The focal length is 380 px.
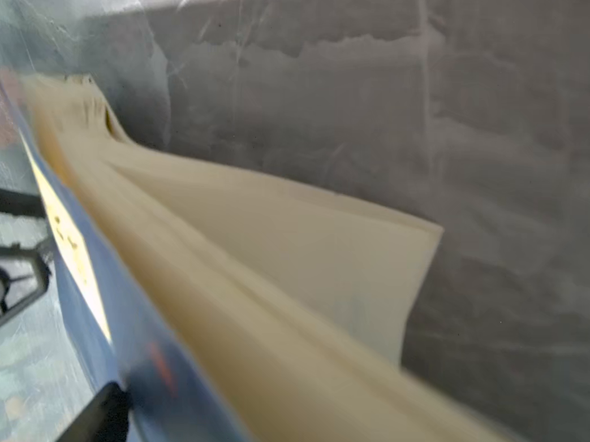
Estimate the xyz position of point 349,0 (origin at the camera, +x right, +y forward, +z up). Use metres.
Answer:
(0.014, 0.096, 0.053)

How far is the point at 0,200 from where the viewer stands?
0.542 feet

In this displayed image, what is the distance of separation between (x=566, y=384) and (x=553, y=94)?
0.053m

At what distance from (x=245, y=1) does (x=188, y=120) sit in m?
0.044

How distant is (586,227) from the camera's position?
0.257 ft

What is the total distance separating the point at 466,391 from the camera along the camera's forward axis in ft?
0.313

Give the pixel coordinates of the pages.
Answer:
[270,264]

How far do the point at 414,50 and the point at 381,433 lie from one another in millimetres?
79

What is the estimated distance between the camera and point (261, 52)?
11.3 cm

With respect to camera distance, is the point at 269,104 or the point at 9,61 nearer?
the point at 269,104

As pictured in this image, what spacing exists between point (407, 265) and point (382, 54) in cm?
4.8

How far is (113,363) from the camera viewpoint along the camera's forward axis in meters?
0.102

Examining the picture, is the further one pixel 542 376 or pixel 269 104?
pixel 269 104

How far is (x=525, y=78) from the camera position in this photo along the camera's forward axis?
0.079m

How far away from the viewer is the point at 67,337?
217 mm

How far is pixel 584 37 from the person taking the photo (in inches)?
2.89

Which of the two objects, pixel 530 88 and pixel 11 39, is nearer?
pixel 530 88

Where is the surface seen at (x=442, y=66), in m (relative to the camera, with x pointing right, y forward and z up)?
(0.032, 0.087, 0.033)
